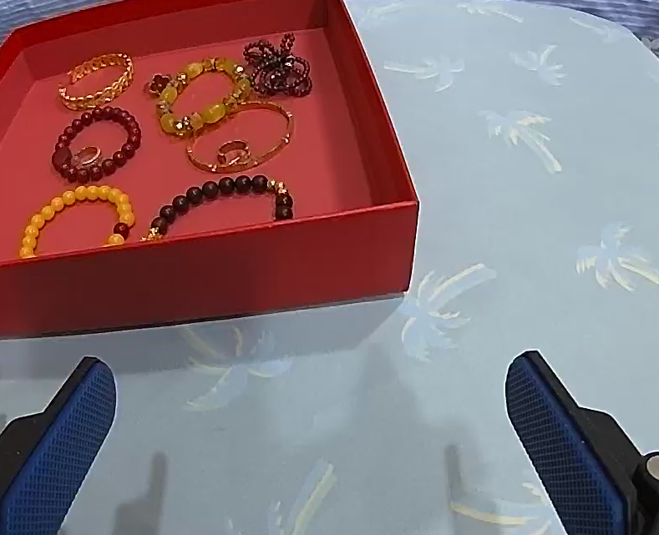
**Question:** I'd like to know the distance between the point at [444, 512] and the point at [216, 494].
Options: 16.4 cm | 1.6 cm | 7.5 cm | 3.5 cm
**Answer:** 7.5 cm

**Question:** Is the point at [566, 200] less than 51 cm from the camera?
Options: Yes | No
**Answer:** Yes

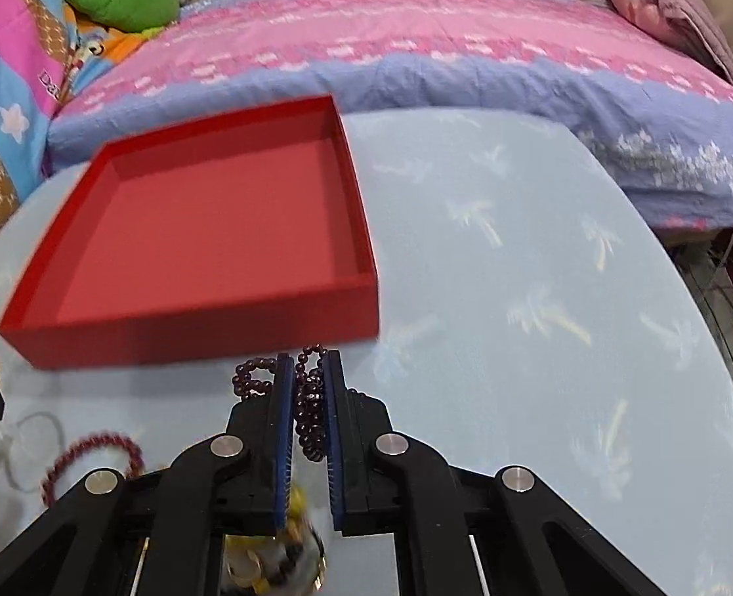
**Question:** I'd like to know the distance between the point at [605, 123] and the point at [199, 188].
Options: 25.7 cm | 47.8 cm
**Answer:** 47.8 cm

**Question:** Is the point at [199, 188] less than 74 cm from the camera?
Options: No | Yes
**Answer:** Yes

